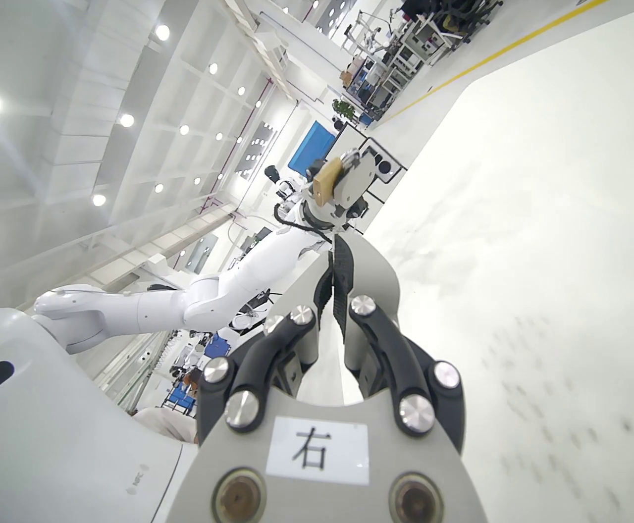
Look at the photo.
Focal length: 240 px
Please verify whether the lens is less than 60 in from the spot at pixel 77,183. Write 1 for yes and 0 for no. 0
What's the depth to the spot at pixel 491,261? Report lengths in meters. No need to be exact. 0.23
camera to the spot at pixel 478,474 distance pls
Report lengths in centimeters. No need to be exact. 15
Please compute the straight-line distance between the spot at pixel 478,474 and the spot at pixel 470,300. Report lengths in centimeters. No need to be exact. 14
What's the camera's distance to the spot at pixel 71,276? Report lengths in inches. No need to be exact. 141
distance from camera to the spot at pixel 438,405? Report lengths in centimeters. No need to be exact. 6
